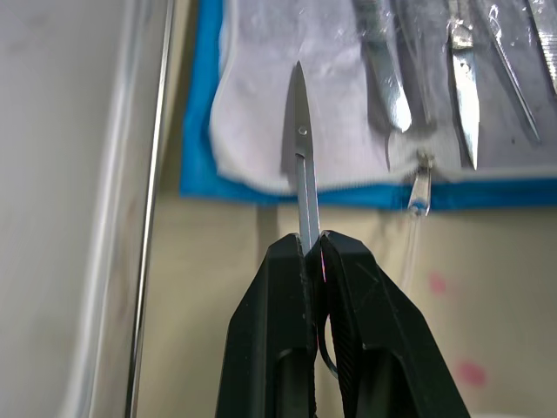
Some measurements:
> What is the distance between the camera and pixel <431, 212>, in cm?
12.6 centimeters.
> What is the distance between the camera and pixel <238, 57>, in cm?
13.5 centimeters.
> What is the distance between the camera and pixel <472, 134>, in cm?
13.0 centimeters.
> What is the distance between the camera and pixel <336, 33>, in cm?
14.2 centimeters.
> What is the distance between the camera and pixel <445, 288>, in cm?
12.0 centimeters.
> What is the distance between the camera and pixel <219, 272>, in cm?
12.3 centimeters.
